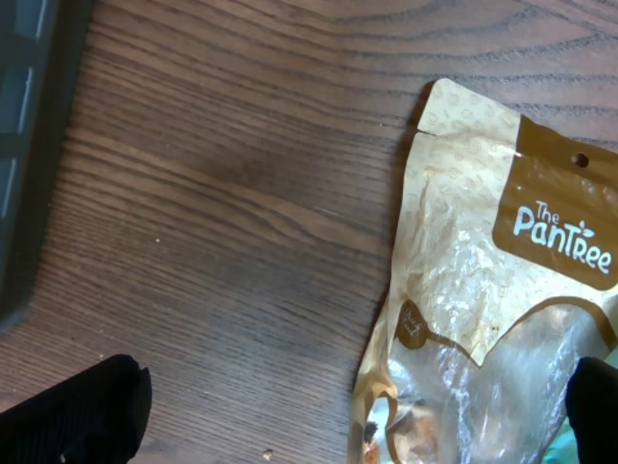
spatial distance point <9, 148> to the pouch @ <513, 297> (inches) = 8.4
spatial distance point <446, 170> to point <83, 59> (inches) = 7.2
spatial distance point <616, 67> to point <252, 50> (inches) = 6.7
